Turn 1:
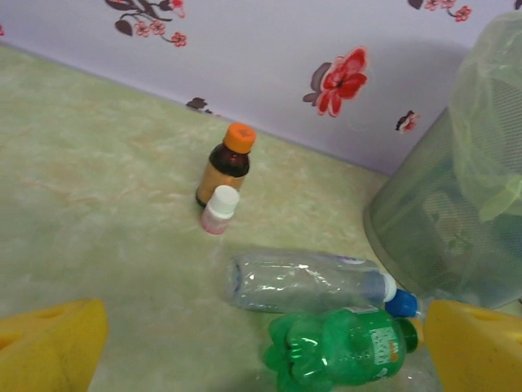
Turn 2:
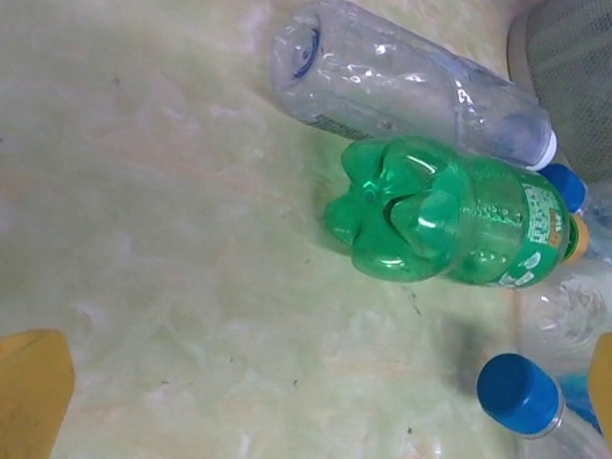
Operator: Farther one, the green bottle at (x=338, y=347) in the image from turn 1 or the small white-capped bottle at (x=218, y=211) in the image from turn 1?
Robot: the small white-capped bottle
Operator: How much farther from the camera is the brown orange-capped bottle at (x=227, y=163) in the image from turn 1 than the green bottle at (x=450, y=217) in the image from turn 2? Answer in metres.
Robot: 0.119 m
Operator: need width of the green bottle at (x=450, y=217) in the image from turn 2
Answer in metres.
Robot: 0.054 m
